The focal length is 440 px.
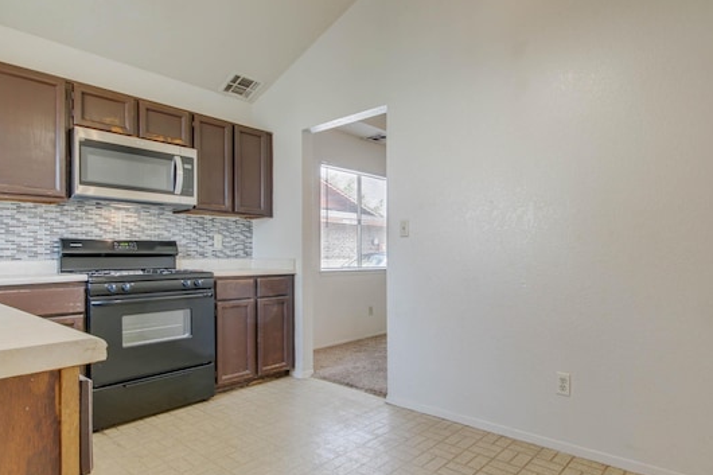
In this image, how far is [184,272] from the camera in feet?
10.4

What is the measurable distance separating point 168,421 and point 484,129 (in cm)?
269

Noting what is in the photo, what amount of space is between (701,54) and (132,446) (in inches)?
136

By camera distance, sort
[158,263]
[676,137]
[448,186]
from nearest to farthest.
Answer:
[676,137] → [448,186] → [158,263]

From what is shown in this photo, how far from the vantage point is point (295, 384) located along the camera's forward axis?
353 cm

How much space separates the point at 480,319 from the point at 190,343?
6.52 ft

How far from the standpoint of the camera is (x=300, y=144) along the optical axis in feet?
12.2

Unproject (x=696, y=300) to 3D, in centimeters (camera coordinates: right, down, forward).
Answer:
(155, 29, 192)

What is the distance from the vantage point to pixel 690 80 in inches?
76.7

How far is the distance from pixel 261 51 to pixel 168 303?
209cm

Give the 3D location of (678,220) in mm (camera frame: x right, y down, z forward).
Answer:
(1495, -81, 1966)

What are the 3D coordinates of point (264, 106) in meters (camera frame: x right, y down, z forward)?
(-0.84, -1.19, 4.08)

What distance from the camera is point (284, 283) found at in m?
3.70

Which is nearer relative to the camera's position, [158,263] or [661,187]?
[661,187]

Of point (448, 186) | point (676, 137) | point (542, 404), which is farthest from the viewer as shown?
point (448, 186)

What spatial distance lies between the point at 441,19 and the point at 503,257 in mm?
1596

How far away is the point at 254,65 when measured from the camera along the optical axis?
371 centimetres

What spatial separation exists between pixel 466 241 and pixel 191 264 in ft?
7.47

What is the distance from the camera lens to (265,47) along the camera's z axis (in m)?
3.57

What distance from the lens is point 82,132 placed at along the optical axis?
2.80 m

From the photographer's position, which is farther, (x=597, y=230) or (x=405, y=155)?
(x=405, y=155)

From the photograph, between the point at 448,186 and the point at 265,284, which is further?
the point at 265,284

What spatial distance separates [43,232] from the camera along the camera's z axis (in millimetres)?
2950
